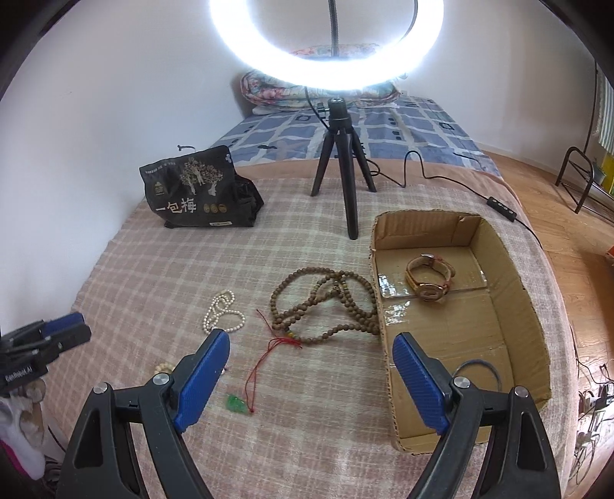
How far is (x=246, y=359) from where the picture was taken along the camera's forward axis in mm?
249

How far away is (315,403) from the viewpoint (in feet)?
0.689

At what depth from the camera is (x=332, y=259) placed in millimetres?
325

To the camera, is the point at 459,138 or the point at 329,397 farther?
the point at 459,138

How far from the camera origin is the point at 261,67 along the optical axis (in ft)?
0.662

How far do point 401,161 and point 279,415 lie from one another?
536mm

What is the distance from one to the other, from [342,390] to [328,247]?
0.197m

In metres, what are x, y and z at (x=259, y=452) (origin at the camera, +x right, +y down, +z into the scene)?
(-0.050, 0.189, 0.181)

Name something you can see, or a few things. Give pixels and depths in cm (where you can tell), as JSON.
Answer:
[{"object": "watch", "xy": [428, 278]}, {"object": "cardboard box", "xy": [461, 338], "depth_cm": 21.9}, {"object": "black tripod", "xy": [345, 184], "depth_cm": 32.2}, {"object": "white pearl necklace", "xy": [220, 311]}, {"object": "red cord", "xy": [252, 410]}, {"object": "long brown bead string", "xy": [326, 303]}]

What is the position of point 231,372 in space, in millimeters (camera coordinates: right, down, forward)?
(-89, 121, 241)

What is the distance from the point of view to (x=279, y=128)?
0.769 metres

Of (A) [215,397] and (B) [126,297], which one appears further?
(B) [126,297]

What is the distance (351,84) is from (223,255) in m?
0.311

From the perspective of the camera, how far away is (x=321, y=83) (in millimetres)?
222

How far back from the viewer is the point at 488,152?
1164 mm

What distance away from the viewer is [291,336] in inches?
10.08

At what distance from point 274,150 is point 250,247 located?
399mm
